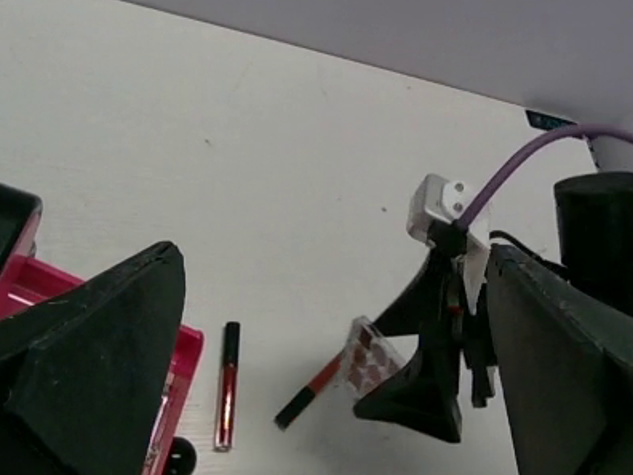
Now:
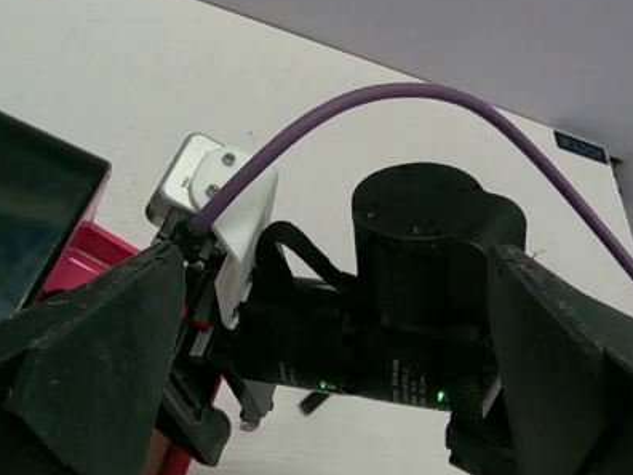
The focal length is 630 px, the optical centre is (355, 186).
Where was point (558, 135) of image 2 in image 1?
[530, 113]
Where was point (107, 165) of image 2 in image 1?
[36, 199]
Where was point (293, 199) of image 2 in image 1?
[256, 206]
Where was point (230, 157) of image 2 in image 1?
moved
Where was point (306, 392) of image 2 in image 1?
[282, 404]
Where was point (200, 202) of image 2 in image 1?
moved
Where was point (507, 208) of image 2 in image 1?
moved
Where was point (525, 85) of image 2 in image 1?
[492, 66]
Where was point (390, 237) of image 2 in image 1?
moved
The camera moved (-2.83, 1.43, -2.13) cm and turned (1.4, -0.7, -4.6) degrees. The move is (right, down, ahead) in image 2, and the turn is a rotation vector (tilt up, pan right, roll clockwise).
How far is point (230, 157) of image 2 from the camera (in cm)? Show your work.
Match in image 1: it moved, so can't triangulate
Depth ≈ 28.2 cm
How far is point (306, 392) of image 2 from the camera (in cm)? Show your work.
Match in image 1: (282, 404)
Lens distortion: small
Without the rotation = (282, 404) rotated by (-1.4, 0.7, 4.6) degrees = (271, 415)
Disparity in x = 271 - 306 = -35 px
Pixels from centre = 271 - 355 = -84 px
Depth = (focal length · move right - pixels from centre · move ahead) / disparity = (630 · (-2.83) - (-84) · (-2.13)) / (-35) = (-1782.9 - 178.92) / (-35) = -1961.82 / (-35) = 56.1 cm
